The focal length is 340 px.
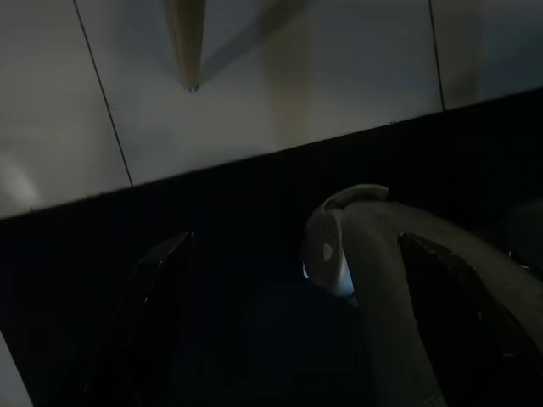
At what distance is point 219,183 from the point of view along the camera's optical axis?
0.477 metres

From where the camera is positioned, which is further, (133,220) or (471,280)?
(133,220)

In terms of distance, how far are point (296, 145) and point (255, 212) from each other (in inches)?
4.33

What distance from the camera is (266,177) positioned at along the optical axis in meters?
0.480

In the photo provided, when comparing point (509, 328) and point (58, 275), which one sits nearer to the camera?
point (509, 328)

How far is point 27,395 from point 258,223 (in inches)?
16.69

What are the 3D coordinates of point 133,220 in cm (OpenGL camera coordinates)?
(-19.3, -2.2, -47.4)

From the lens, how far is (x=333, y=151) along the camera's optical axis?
0.487 metres

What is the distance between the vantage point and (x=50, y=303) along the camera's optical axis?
48.0 cm

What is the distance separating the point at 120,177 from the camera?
457mm

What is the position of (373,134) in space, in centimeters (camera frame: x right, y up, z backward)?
(14.9, 10.2, -49.5)

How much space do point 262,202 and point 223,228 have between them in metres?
0.067

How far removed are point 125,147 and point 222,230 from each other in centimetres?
17.1

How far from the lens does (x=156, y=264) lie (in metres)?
0.082

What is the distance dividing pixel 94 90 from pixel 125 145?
7.8 centimetres

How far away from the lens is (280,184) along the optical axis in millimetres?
482

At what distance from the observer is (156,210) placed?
1.556 feet

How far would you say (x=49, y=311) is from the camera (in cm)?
48.2

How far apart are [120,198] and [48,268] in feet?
0.470

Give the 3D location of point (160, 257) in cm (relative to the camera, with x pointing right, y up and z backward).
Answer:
(-2.8, -1.3, -8.6)
